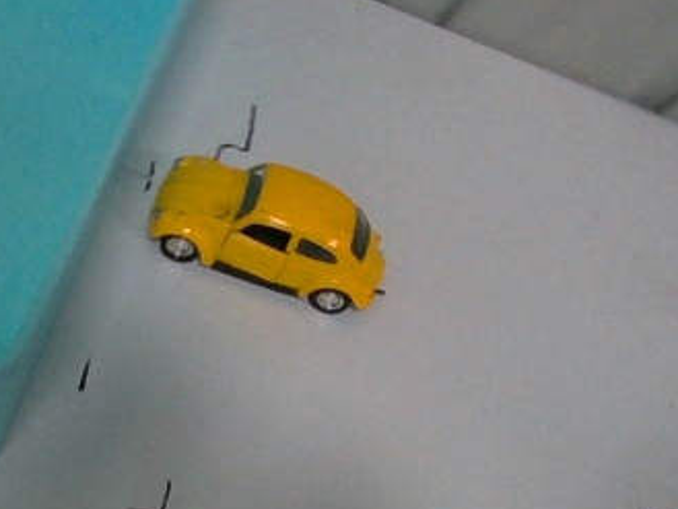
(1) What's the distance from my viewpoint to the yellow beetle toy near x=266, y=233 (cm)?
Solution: 34
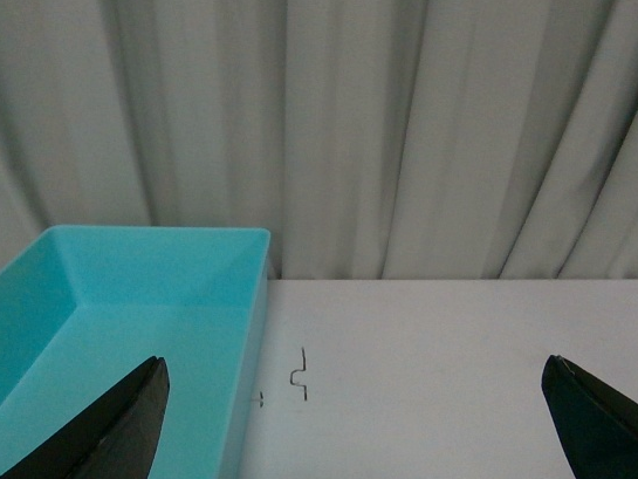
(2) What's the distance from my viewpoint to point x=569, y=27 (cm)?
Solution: 44
